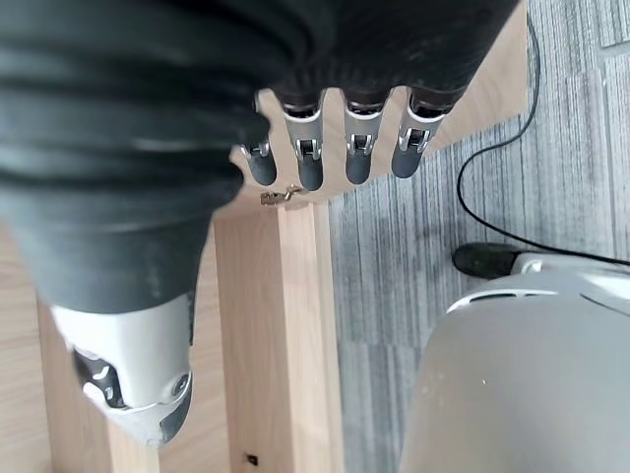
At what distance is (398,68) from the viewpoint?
0.068 metres

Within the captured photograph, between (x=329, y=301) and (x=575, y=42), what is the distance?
2.111 feet

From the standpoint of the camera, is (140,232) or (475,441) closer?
(140,232)

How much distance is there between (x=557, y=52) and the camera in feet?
1.646

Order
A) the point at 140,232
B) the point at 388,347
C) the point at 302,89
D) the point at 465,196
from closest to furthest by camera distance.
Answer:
the point at 140,232, the point at 302,89, the point at 465,196, the point at 388,347

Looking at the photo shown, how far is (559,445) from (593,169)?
0.545 m

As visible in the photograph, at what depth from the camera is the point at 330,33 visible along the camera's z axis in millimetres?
53

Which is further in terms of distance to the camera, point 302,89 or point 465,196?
point 465,196

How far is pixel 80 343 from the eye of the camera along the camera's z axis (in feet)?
0.201

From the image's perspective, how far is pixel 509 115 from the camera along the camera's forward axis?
519 millimetres

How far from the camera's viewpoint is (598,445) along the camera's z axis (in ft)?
0.393

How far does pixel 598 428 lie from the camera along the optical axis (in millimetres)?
126

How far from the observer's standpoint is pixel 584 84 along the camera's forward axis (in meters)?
0.485

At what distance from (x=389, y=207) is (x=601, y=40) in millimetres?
417

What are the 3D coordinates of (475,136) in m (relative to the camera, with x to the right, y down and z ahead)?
(0.327, -0.213, 0.576)

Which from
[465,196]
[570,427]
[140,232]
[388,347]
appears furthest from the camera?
[388,347]

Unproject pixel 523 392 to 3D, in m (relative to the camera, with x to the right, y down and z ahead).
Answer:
(0.110, 0.069, 0.152)

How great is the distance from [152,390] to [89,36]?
69mm

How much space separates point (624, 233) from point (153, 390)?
659 mm

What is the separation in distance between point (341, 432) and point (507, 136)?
720mm

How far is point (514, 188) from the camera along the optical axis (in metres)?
0.544

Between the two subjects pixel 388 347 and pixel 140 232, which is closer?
pixel 140 232

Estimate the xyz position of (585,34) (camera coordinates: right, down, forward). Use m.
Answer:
(0.454, -0.344, 0.480)
